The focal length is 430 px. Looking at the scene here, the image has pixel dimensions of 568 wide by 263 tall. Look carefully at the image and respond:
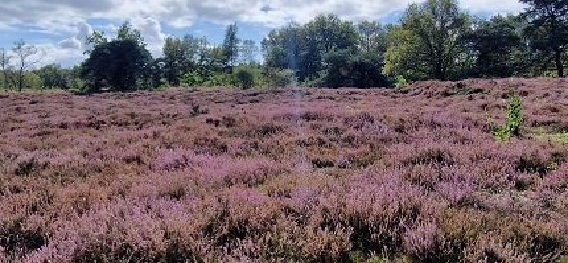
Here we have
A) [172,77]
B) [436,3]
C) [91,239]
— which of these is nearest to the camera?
[91,239]

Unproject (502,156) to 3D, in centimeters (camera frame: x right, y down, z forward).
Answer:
(372, 45, 743)

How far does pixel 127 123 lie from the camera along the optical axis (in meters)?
15.7

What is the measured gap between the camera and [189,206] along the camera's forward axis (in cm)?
499

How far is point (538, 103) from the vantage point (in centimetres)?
1631

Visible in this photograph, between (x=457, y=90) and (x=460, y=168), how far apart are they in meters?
18.0

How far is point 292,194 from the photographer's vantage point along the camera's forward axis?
18.0ft

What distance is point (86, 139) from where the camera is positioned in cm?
1162

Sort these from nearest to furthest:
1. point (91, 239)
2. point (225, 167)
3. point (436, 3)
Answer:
point (91, 239) → point (225, 167) → point (436, 3)

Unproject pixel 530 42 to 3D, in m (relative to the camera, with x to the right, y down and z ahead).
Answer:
(30.37, -10.81, 54.64)

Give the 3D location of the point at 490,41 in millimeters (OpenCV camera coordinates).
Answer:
(24519, -10571, 52450)

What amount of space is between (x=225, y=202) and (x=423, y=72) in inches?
1945

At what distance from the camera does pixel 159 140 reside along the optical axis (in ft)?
34.9

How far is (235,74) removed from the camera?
7031 centimetres

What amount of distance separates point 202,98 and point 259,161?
2119cm

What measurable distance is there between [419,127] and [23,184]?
9466 millimetres

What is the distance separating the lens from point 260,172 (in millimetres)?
6949

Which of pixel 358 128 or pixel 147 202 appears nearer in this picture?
pixel 147 202

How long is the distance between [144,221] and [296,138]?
250 inches

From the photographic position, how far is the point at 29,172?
7.62 meters

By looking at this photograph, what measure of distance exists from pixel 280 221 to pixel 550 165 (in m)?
4.82

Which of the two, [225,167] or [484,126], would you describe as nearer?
[225,167]

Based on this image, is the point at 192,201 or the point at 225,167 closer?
the point at 192,201
